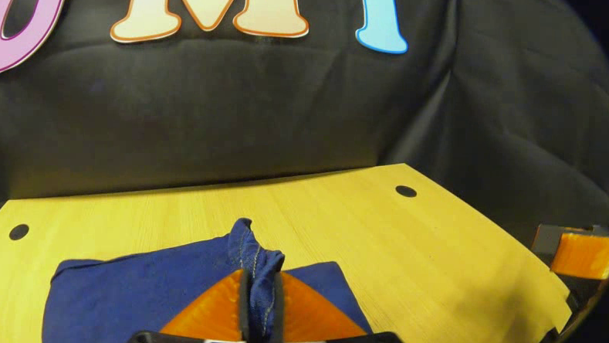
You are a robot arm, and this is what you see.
Q: Point [469, 116] or point [326, 300]: which one is nearer the camera?
A: point [326, 300]
Q: Point [283, 100] or point [240, 15]: which one is nearer the camera?
A: point [240, 15]
Q: Point [141, 110] or point [165, 201]: which one is nearer the camera?
A: point [141, 110]
